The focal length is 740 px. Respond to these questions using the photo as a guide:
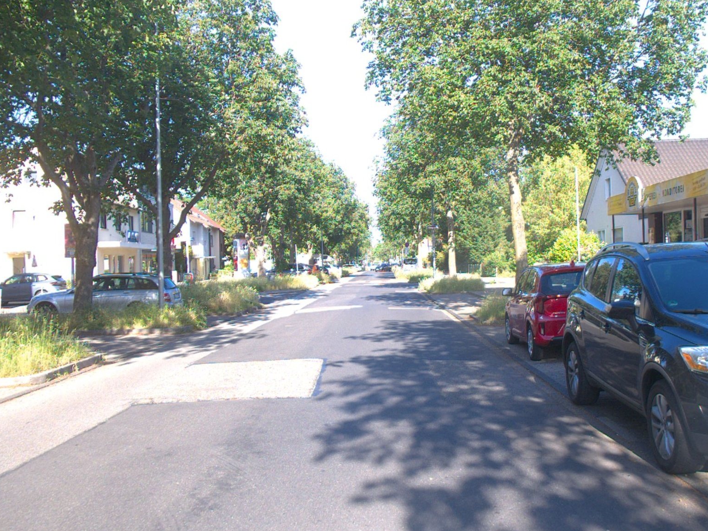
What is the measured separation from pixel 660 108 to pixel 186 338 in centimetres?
1315

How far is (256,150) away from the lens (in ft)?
87.7

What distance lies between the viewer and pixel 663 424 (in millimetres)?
5665

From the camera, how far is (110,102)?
18446 millimetres

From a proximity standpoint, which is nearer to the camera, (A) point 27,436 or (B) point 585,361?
(A) point 27,436

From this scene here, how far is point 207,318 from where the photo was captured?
20.9 m

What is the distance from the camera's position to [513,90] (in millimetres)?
16412

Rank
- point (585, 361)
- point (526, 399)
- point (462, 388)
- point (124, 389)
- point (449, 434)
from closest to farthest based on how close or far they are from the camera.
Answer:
1. point (449, 434)
2. point (585, 361)
3. point (526, 399)
4. point (462, 388)
5. point (124, 389)

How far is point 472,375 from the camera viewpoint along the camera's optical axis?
33.7 ft

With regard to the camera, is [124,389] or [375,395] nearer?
[375,395]

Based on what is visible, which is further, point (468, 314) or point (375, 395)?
point (468, 314)

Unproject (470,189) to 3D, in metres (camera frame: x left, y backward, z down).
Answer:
(-5.58, -35.34, -3.44)

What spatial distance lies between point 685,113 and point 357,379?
1308 cm

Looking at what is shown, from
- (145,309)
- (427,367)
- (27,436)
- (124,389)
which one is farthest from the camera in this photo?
(145,309)

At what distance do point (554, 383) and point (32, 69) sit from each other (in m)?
9.78

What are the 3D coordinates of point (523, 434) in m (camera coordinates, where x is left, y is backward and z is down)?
(-1.53, -6.65, 1.45)

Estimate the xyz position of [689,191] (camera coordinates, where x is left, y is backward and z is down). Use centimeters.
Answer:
(-1022, -2219, -216)

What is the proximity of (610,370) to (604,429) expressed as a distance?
1.75ft

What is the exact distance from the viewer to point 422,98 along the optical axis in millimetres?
18076

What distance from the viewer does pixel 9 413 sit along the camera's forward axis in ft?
28.8

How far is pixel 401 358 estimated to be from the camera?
1211 centimetres

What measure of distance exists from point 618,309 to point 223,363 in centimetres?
727

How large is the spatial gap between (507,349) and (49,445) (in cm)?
835
